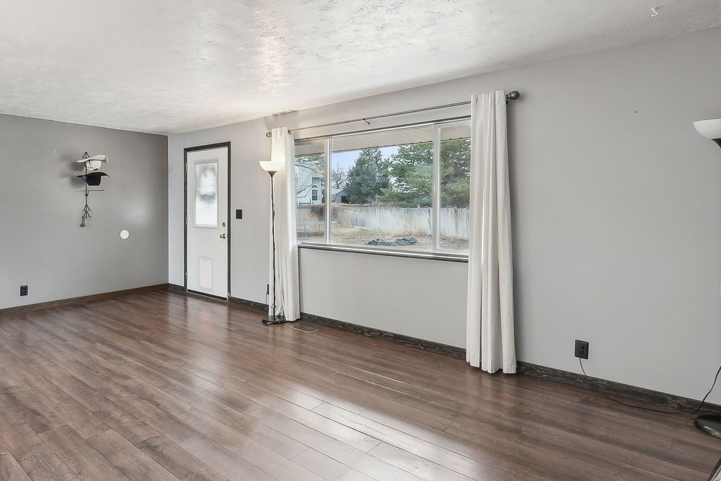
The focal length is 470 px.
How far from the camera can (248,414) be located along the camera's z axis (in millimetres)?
3012

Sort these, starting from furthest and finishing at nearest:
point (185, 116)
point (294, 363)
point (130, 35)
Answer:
point (185, 116) > point (294, 363) > point (130, 35)

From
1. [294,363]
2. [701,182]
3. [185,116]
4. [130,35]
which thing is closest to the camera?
[130,35]

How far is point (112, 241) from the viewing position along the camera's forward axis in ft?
20.2

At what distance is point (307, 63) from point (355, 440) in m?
2.64

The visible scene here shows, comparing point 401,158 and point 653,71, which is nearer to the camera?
point 653,71

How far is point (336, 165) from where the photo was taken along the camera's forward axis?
5190 millimetres

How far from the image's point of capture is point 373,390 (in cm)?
357

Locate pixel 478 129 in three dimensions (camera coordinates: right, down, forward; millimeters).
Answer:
(910, -927, 4043)

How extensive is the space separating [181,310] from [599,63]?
16.4 ft

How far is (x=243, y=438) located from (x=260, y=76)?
2.76m

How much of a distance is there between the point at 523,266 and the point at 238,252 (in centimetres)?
353

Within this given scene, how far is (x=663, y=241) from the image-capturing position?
3.49m

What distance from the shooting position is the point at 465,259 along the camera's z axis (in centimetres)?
429

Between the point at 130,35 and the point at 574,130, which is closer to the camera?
the point at 130,35

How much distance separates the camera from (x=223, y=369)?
3772 mm

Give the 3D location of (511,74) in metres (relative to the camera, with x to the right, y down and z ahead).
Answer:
(1.15, -1.34, 3.95)

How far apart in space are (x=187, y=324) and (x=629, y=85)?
15.0ft

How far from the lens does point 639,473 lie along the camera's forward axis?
8.79 feet

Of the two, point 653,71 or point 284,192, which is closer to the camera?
point 653,71

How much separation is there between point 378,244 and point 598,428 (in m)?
2.37

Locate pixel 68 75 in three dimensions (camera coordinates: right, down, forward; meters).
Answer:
(-2.48, -1.40, 3.52)

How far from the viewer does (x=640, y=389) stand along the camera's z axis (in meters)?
3.62
